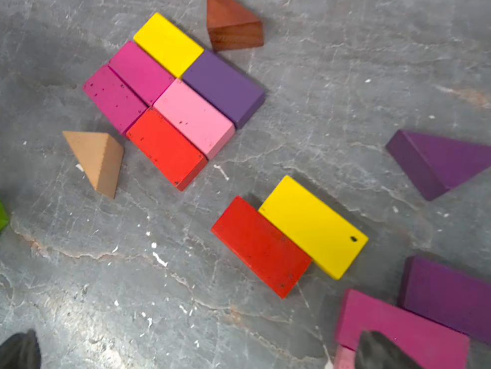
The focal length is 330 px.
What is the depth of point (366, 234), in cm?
21.4
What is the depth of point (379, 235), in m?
0.212
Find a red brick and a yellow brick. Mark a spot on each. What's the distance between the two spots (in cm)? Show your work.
Red brick: pixel (249, 235), depth ≈ 21.6 cm
Yellow brick: pixel (298, 214), depth ≈ 21.3 cm
Difference in the image plane ≈ 3.4 cm
Depth difference = 21.6 - 21.3 = 0.3 cm
Straight-line distance = √(difference in the image plane² + depth difference²) = √(3.4² + 0.3²) = 3.4 cm
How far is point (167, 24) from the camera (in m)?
0.281
